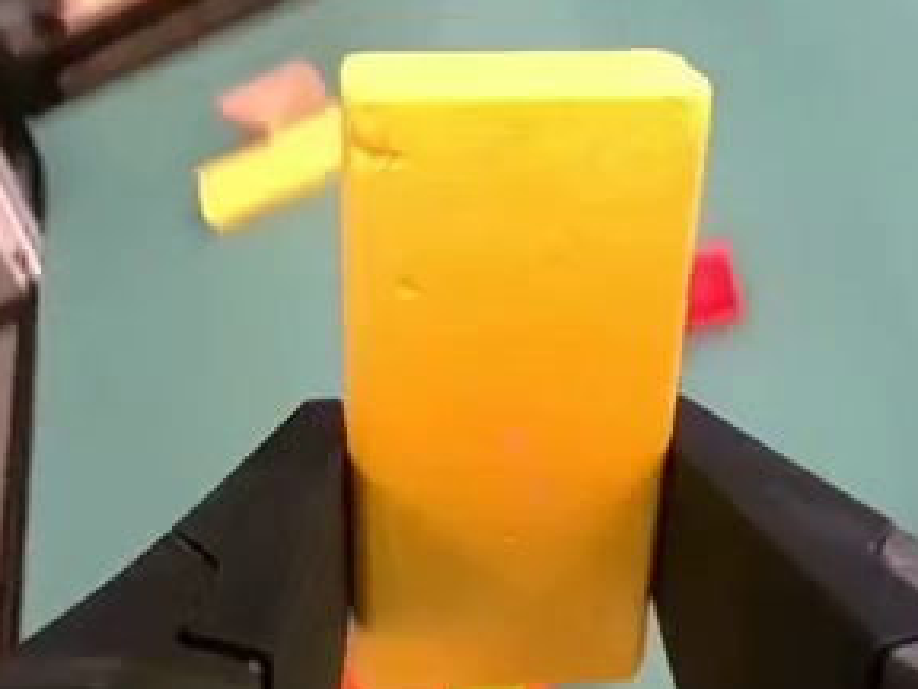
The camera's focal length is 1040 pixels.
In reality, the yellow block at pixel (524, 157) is 1.1 inches wide.
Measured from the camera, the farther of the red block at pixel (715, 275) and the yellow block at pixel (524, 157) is the red block.
